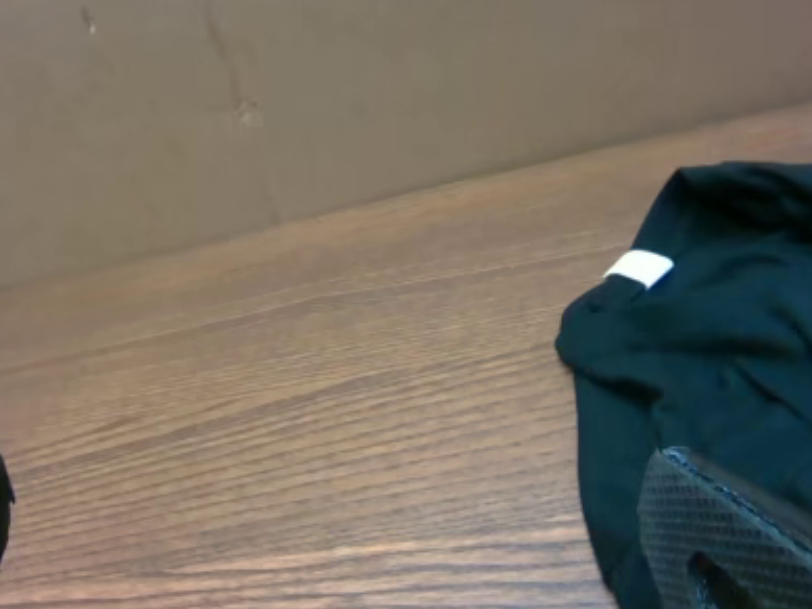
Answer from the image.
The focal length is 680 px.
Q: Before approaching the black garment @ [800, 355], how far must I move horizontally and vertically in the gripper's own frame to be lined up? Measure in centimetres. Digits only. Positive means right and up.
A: (20, -10)
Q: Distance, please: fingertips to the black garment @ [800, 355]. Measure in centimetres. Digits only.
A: 28
